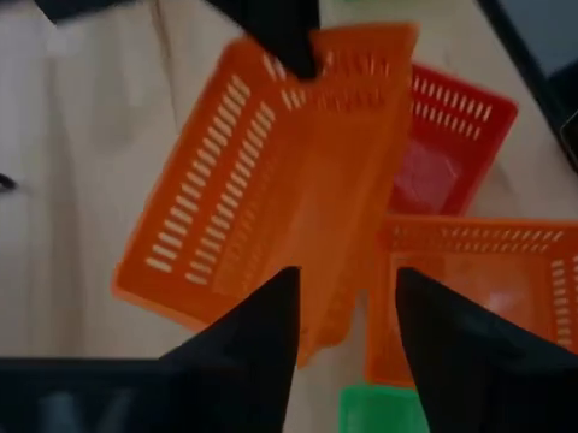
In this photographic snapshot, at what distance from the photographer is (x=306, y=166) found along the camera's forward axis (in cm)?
23.0

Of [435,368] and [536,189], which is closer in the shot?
[435,368]

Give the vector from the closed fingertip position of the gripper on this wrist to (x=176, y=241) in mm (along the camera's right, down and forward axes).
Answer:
(-75, -8, 92)

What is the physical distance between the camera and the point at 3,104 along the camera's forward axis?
0.48 meters

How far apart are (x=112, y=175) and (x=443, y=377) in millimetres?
406

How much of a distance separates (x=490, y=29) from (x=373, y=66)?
29.7cm

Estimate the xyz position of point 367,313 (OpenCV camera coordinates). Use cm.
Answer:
(6.5, 7.9, 31.4)

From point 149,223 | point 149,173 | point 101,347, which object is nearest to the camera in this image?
point 149,223

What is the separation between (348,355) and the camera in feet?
1.03

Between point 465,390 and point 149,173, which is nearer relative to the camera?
point 465,390

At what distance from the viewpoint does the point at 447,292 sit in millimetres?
85

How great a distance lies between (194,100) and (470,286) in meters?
0.33

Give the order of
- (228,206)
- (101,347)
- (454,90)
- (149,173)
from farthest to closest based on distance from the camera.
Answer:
1. (149,173)
2. (101,347)
3. (454,90)
4. (228,206)

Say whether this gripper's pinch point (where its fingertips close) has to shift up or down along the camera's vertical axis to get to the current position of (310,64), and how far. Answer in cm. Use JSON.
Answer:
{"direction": "up", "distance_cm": 9.7}

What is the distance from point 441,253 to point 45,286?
36.3 cm

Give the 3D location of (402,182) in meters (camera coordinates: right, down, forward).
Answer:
(0.105, -0.032, 0.353)

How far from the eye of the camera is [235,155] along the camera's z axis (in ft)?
0.73

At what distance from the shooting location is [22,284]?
15.27 inches

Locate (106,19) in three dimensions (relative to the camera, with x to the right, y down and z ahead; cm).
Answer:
(-22.4, -24.3, 49.8)

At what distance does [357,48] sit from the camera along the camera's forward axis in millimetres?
186

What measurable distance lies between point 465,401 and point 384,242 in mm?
242

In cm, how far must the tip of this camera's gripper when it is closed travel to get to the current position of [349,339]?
22.7

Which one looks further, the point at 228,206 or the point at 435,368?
the point at 228,206

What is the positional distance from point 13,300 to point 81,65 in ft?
0.90

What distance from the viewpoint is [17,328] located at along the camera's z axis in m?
0.37

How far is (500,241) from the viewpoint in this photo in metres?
0.28

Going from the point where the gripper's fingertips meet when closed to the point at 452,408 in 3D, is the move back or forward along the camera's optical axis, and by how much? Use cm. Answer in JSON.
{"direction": "back", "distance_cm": 3.7}
